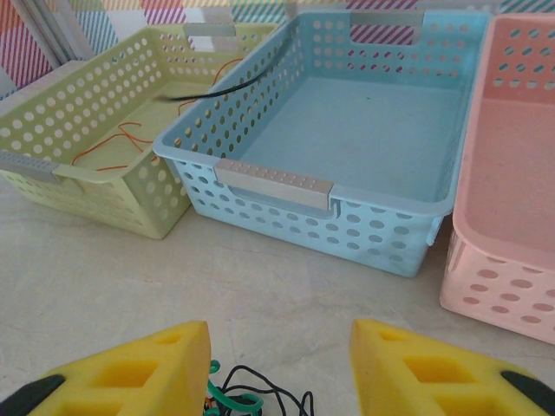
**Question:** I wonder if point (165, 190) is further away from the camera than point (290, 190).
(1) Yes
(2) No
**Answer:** 1

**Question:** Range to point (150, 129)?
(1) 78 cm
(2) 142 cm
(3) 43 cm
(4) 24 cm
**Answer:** 3

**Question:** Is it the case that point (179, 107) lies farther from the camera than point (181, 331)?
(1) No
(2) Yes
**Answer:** 2

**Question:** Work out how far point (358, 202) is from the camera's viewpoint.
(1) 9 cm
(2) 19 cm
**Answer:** 2

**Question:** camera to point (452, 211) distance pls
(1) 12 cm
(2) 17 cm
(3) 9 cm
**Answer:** 2

